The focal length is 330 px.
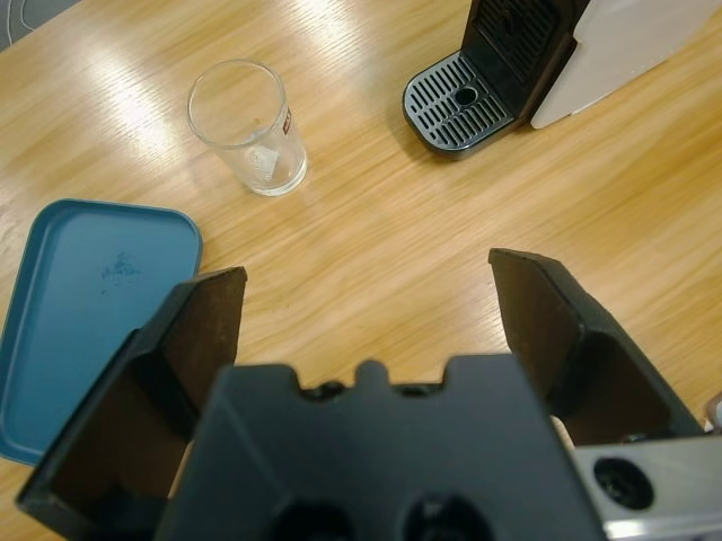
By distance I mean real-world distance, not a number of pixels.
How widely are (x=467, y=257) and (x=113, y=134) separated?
0.37 m

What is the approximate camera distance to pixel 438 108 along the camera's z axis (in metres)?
0.29

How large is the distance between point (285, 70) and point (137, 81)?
0.511 ft

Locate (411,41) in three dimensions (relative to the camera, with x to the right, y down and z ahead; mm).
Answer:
(42, -249, 331)

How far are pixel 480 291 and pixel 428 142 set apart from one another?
5.34 inches

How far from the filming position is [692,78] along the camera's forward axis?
311mm

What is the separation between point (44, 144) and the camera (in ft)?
1.09

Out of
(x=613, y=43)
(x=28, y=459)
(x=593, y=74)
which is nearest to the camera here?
(x=613, y=43)

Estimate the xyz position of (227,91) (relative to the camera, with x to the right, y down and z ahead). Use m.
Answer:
(-0.111, -0.157, 0.262)

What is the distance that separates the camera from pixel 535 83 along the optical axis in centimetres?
24.6

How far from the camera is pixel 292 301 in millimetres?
297

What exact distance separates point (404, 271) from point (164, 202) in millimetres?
236

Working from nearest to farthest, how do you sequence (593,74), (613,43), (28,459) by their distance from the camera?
(613,43) → (593,74) → (28,459)

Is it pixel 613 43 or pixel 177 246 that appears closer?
pixel 613 43

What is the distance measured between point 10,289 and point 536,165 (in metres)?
0.51

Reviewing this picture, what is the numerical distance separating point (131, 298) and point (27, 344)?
0.355ft

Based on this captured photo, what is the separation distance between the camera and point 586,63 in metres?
0.23

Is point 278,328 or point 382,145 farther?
point 382,145

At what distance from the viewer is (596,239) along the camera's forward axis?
29.2cm

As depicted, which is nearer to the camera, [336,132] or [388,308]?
[388,308]

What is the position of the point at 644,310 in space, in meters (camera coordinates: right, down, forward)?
(0.233, 0.016, 0.281)

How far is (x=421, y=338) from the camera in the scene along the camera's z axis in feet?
0.94

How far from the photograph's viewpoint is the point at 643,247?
0.29 meters
